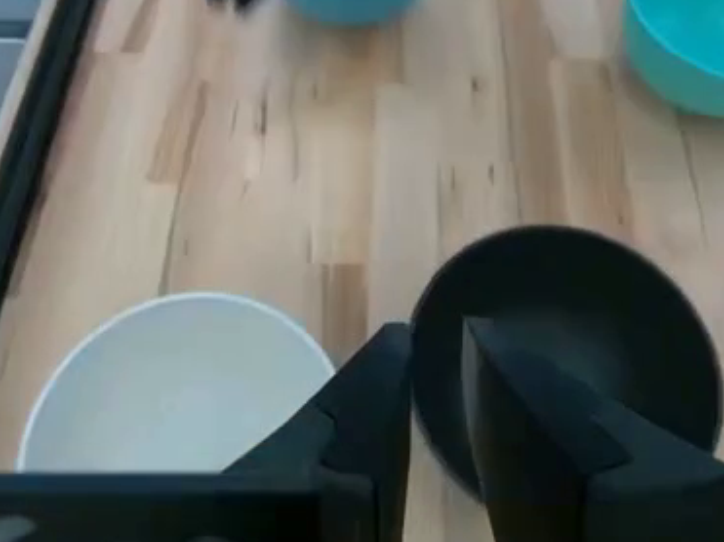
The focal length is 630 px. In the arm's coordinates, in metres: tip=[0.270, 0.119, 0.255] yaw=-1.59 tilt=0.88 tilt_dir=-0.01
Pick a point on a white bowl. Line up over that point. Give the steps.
White bowl: pixel (184, 392)
Spot straight below the gripper: (406, 522)
Offset right in the image ≈ -0.121 m
Offset up in the image ≈ 0.064 m
Image right, in the arm's axes = (cos(yaw), sin(yaw)) = (cos(-1.59), sin(-1.59)) = (-0.019, -1.000)
Image up, in the arm's axes = (-sin(yaw), cos(yaw)) = (1.000, -0.019)
Move = offset right × image right + offset up × image up = -0.121 × (-0.019, -1.000) + 0.064 × (1.000, -0.019) = (0.066, 0.120) m
Goal = tip + move = (0.270, 0.119) + (0.066, 0.120) = (0.336, 0.239) m
Distance to move = √(0.066² + 0.120²) = 0.137 m
Lined up to begin with (within 0.02 m)? 0.137 ≥ 0.02, so no
